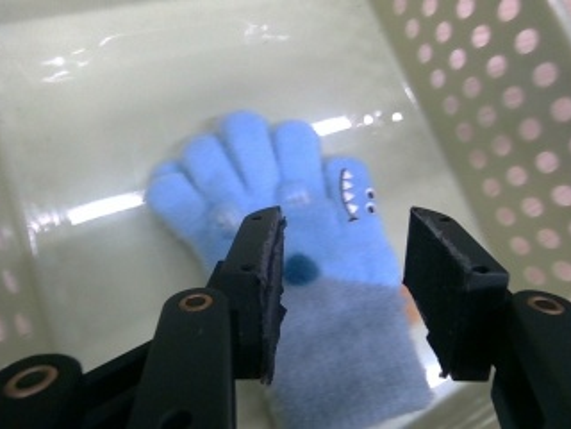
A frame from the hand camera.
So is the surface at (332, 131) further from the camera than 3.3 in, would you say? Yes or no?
Yes
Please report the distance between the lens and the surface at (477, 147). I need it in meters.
0.180 m
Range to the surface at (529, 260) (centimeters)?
17.1 cm
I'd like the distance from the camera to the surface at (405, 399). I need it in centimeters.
13.8 cm
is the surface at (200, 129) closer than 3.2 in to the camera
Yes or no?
No
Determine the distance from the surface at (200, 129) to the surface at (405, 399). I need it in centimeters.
14.3 cm
